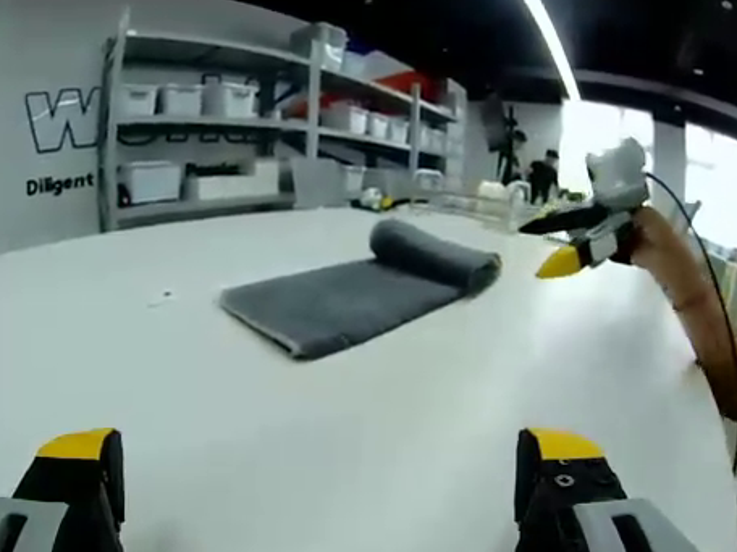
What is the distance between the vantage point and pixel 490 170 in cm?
535.4

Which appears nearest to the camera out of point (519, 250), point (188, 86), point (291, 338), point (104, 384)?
point (104, 384)

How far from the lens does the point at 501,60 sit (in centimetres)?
405.3

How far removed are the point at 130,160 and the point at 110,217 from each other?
0.738 meters

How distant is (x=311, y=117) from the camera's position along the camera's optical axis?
7.908 ft

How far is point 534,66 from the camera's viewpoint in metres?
4.044

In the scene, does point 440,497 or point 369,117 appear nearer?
point 440,497

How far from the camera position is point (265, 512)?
12.5cm

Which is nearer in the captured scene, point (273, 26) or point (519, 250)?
point (519, 250)

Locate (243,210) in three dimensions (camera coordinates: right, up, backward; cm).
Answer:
(-106.4, 57.2, -277.7)

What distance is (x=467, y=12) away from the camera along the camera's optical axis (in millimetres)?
2866

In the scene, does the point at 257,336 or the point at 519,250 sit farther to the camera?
the point at 519,250

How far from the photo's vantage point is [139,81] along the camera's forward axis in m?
1.827

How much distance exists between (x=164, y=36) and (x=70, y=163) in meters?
1.089

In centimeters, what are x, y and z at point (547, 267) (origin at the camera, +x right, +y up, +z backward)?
(18.0, 1.0, -31.1)

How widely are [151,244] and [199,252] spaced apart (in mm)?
162

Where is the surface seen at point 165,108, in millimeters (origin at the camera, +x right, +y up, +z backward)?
(-1249, 1095, -1722)

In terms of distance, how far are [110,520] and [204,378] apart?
18.1cm

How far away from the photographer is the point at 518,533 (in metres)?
0.118

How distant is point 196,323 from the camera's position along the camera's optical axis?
0.303 meters

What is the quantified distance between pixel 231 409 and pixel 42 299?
14.28 inches

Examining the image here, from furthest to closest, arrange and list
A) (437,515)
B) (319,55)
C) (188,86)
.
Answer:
(319,55)
(188,86)
(437,515)

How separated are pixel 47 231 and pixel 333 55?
2.681 m
